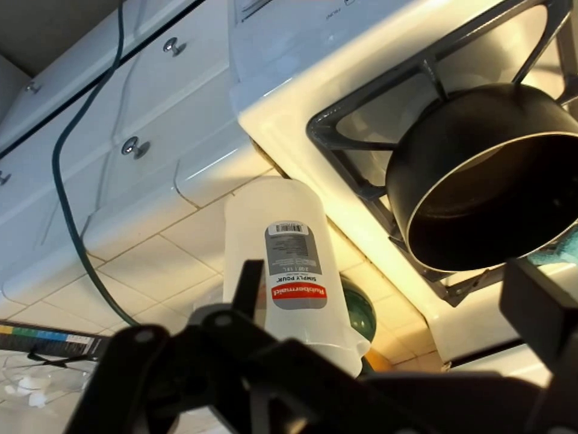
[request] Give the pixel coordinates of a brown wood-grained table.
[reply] This photo doesn't show any brown wood-grained table.
[request] Say how much deeper point 404,327 sits than point 436,246. Measure in cm.
[reply] It's 30.0 cm farther away.
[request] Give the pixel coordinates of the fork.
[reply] The camera can't see the fork from here.
[request] Find a translucent pitcher and give the pixel.
[reply] 291,254
[request] What's the range from the camera to the pot at 451,142 in cm?
[reply] Approximately 35.3 cm.
